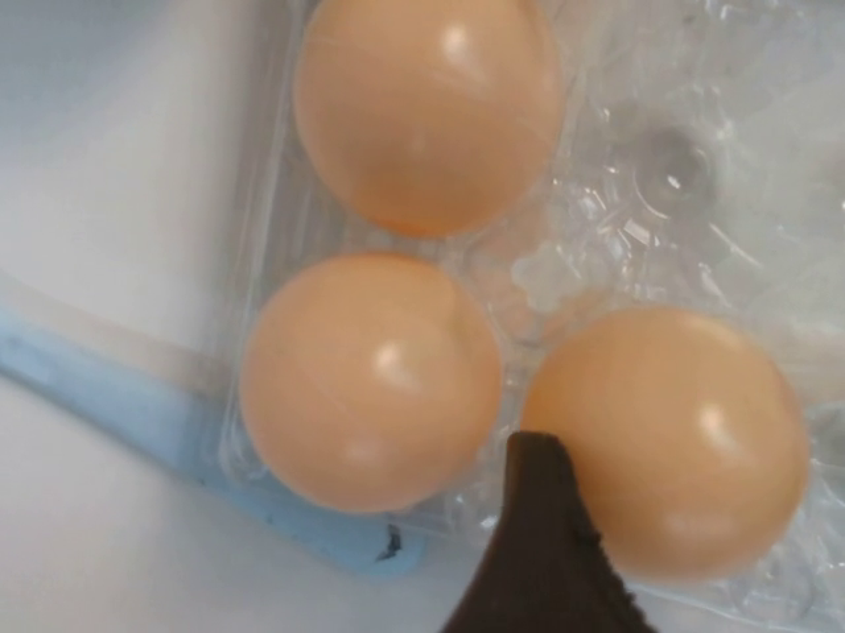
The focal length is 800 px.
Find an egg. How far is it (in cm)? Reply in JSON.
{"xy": [371, 372], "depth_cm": 12.6}
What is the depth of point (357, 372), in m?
0.126
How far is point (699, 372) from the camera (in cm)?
12.5
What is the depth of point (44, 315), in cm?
19.2
